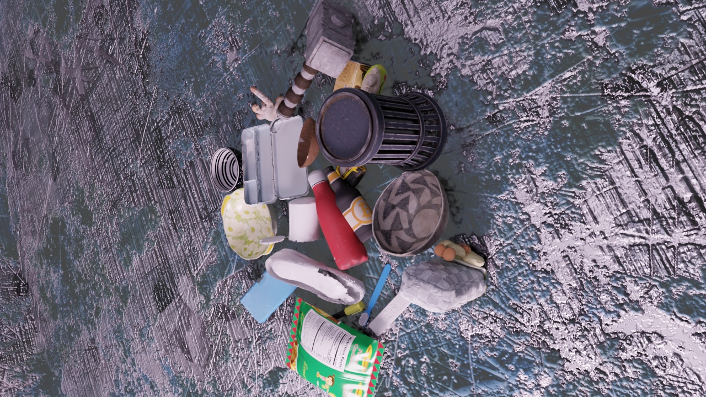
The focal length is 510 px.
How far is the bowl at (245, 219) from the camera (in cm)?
133.4
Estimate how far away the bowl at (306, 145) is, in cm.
115.6
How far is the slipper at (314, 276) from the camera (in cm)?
118.5
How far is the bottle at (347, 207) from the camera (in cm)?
111.0
